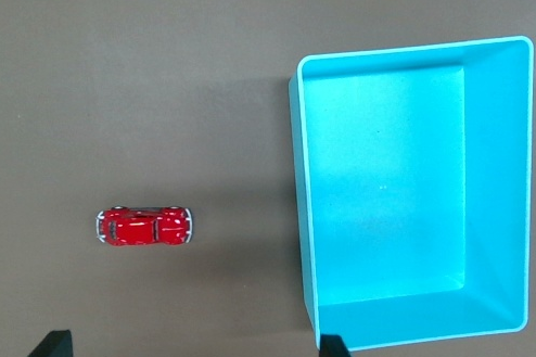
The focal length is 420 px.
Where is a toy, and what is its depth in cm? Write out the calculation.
Position in the image: (145, 227)
Edge pixels: (97, 226), (191, 226)
Size in the image = 191 − 97 = 94 px
Actual size ≈ 11.4 cm
Distance from the camera = focal length × actual size ÷ size in the image = 420 × 11.4 ÷ 94 = 50.9 cm
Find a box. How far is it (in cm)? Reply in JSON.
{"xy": [420, 318], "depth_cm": 50.4}
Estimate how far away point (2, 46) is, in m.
0.492
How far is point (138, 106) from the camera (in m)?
0.509
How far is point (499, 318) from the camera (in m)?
0.484
